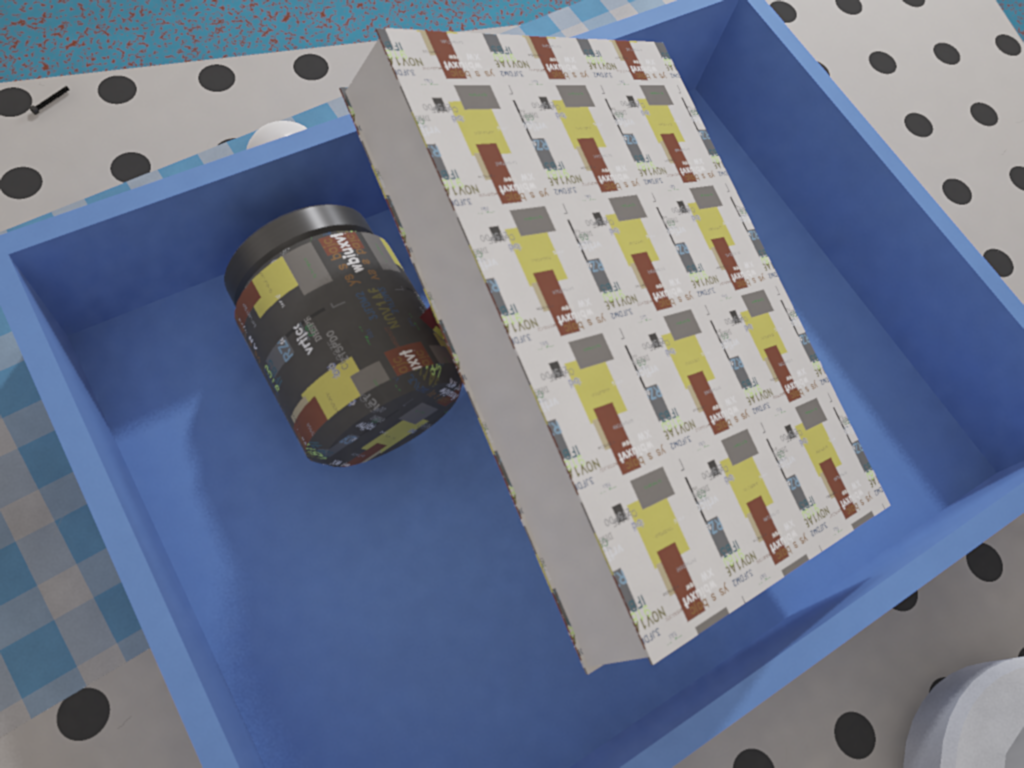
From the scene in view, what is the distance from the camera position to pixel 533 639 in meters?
0.375

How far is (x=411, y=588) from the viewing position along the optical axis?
0.375 m

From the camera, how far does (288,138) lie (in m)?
0.374

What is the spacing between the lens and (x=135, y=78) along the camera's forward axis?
0.464 metres

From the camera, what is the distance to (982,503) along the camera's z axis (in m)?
0.374

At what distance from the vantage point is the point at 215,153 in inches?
17.82

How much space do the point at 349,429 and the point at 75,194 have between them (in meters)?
0.216

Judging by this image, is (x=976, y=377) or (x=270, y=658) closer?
(x=270, y=658)

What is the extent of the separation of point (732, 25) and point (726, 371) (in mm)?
247

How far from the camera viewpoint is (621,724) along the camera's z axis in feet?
1.202

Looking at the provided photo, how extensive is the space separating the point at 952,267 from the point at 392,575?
0.307m

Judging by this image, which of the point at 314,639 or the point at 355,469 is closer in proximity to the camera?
the point at 314,639

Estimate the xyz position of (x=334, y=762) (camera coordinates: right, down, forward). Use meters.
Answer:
(-0.072, 0.154, 0.343)

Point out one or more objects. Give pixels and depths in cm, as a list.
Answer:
- jar (339, 335): 33.6 cm

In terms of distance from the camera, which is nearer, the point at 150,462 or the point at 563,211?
the point at 563,211

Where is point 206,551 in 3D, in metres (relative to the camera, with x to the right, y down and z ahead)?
(-0.133, 0.073, 0.368)

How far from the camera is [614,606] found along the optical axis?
26.6 centimetres

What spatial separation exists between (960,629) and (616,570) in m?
0.247
